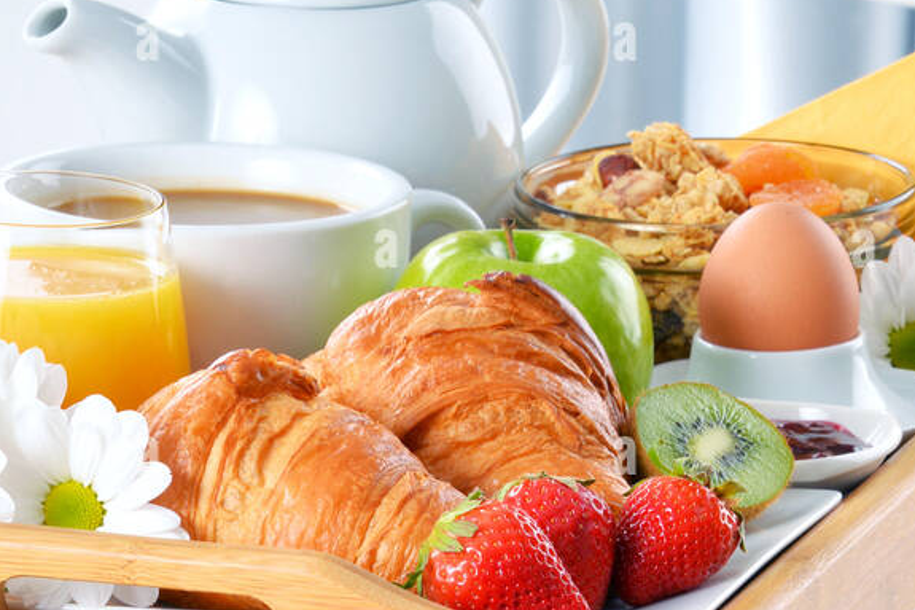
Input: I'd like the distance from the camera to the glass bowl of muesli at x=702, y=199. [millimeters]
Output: Roughly 1148mm.
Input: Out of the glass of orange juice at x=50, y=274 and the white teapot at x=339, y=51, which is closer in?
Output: The glass of orange juice sits closer.
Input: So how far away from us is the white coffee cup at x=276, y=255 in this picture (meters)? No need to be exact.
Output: Roughly 1.03m.
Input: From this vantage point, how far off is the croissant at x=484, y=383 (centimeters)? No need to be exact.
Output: 96cm from the camera.
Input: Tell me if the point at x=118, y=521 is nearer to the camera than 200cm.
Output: yes
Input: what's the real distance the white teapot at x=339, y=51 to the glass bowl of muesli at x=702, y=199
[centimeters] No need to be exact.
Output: 12cm
